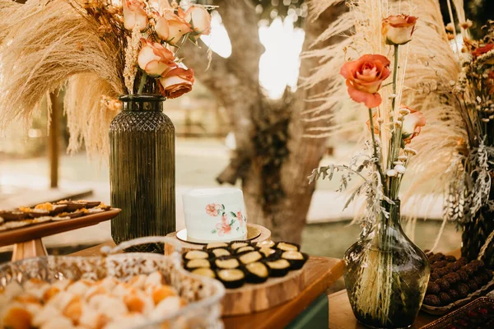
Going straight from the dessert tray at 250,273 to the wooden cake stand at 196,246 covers 17.5 centimeters.
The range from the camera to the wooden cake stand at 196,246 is 112.8 centimeters.
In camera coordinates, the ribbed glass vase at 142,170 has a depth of 126.2 centimeters.
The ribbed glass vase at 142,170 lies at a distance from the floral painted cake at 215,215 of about 19.3 centimeters.
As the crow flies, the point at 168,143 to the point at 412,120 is 45.4 centimeters.
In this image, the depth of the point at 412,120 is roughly 116.3 centimeters.
